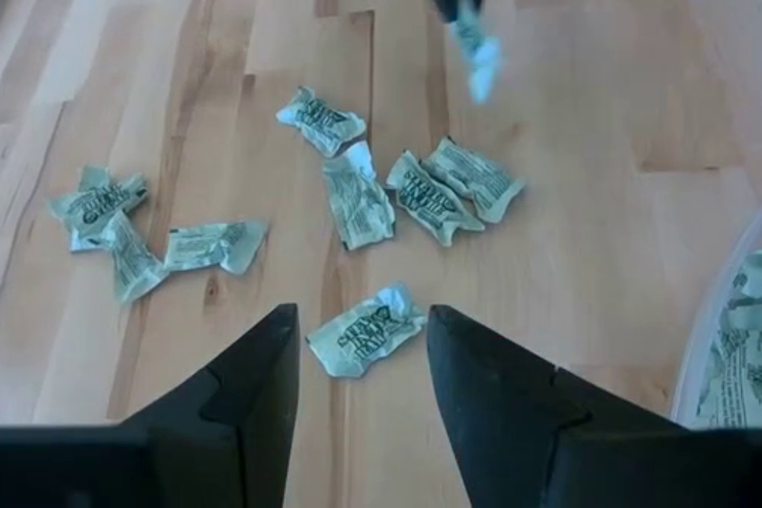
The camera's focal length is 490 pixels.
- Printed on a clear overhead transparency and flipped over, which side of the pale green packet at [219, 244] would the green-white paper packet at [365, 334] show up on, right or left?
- left
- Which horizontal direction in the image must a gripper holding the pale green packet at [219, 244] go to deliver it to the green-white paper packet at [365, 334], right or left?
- right
